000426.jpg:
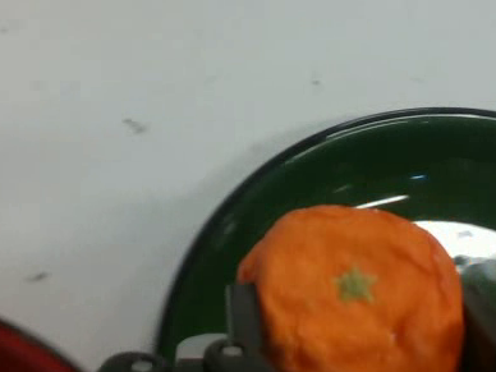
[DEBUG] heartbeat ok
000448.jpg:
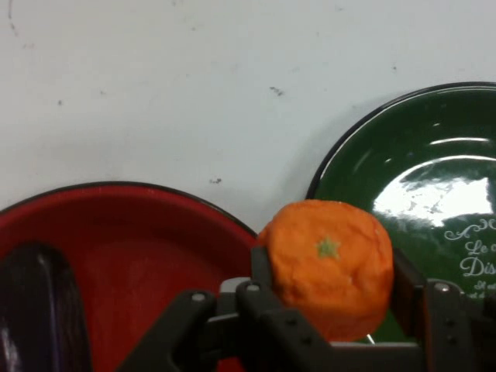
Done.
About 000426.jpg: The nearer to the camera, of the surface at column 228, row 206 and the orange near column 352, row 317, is the orange near column 352, row 317.
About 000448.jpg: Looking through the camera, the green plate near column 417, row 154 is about 30cm away.
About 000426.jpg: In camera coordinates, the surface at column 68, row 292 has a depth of 32cm.
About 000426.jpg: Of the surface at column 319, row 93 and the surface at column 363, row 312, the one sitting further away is the surface at column 319, row 93.
